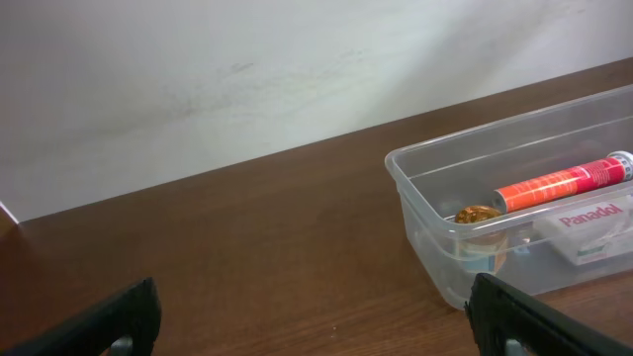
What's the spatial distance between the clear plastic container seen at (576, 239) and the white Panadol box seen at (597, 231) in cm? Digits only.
2.0
